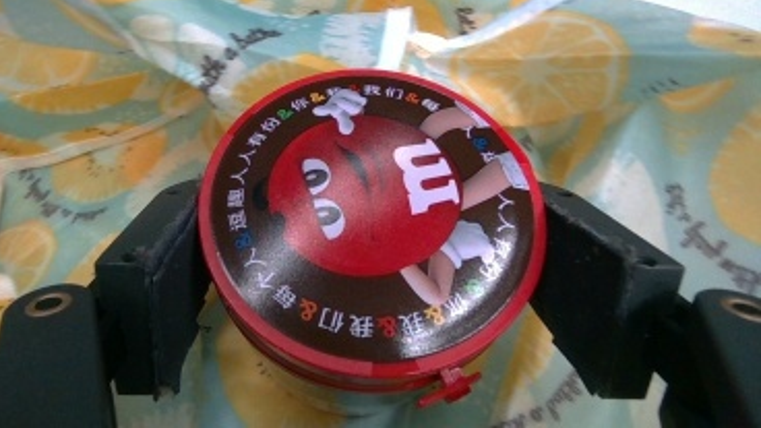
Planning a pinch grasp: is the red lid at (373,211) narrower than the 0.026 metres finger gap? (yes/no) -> No
